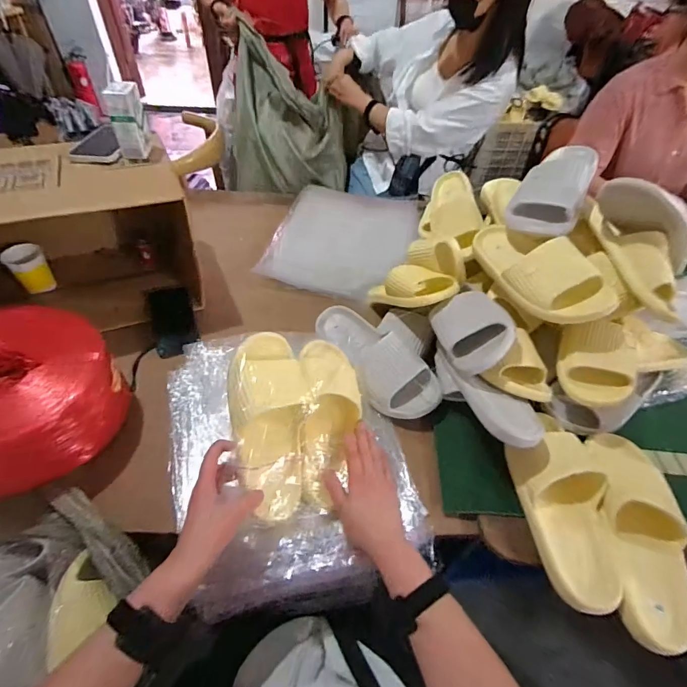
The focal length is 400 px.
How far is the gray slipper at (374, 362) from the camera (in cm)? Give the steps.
Edge pixels: (339, 305), (425, 416)
Physical span parallel to the image plane ≈ 23.7 cm
Span in pixels = √((425 - 339)² + (416 - 305)²) = 140 px
Distance from the camera = focal length × physical span / span in pixels = 400 × 23.7 / 140 = 67.7 cm
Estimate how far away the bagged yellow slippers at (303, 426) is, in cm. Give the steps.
Edge pixels: (279, 334), (279, 521)
Physical span parallel to the image plane ≈ 26.8 cm
Span in pixels = 521 - 334 = 187 px
Distance from the camera = focal length × physical span / span in pixels = 400 × 26.8 / 187 = 57.3 cm
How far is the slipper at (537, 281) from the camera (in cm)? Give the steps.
Edge pixels: (491, 224), (587, 322)
Physical span parallel to the image plane ≈ 21.7 cm
Span in pixels = √((587 - 491)² + (322 - 224)²) = 137 px
Distance from the camera = focal length × physical span / span in pixels = 400 × 21.7 / 137 = 63.4 cm
